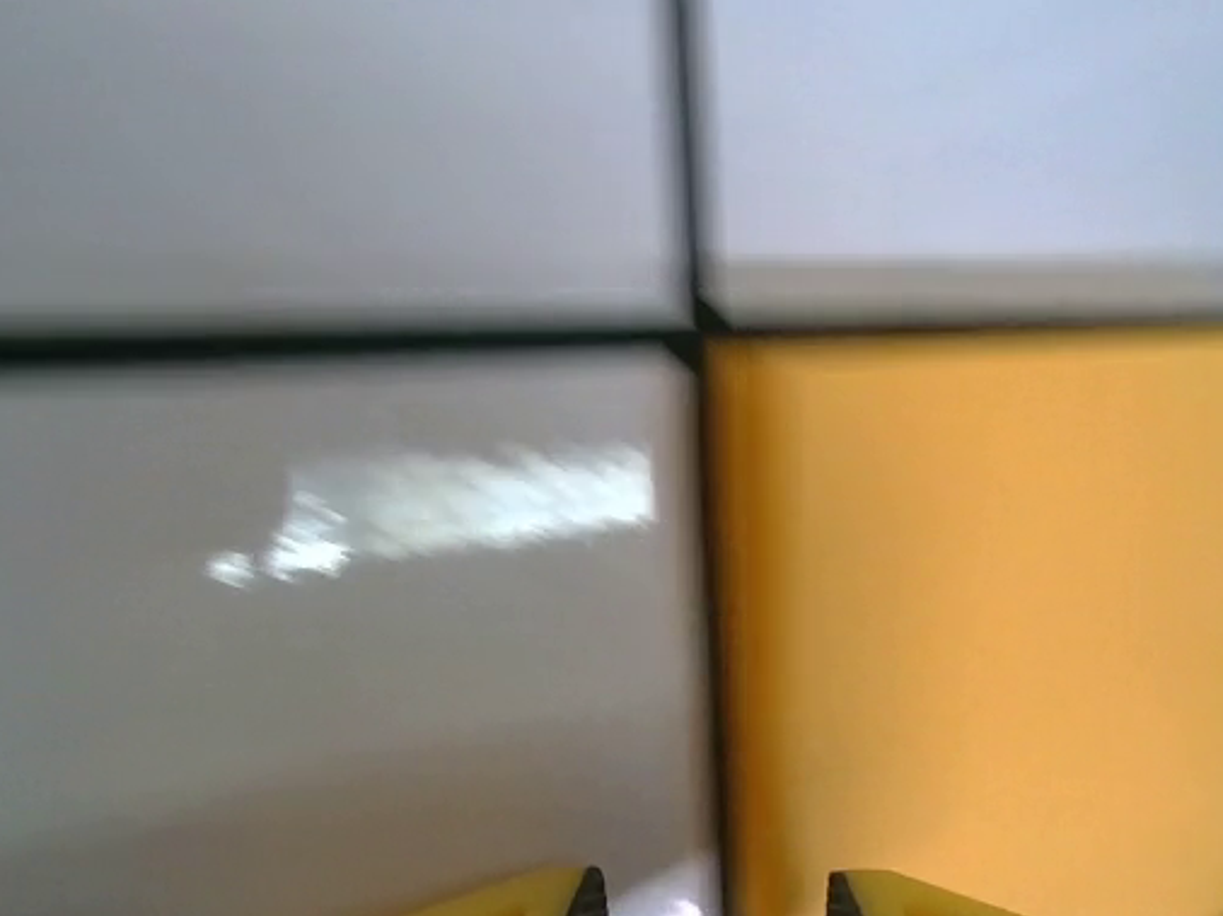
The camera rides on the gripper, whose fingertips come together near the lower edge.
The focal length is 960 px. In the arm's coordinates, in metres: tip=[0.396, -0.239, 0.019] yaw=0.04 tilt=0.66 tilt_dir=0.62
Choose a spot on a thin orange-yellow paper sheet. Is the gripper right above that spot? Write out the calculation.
Thin orange-yellow paper sheet: pixel (1011, 552)
Where the gripper would land: (672, 879)
Gap right in the picture ≈ 0.045 m
Gap up in the picture ≈ 0.033 m
Picture right, in the arm's axes = (cos(yaw), sin(yaw)) = (cos(0.04), sin(0.04)) = (0.999, 0.040)
Picture up, in the arm's axes = (-sin(yaw), cos(yaw)) = (-0.040, 0.999)
Move = gap right × picture right + gap up × picture up = 0.045 × (0.999, 0.040) + 0.033 × (-0.040, 0.999) = (0.044, 0.035) m
Target = tip + move = (0.396, -0.239) + (0.044, 0.035) = (0.440, -0.204) m
Distance to move = √(0.044² + 0.035²) = 0.056 m
Lined up (within 0.02 m)? 0.056 ≥ 0.02, so no
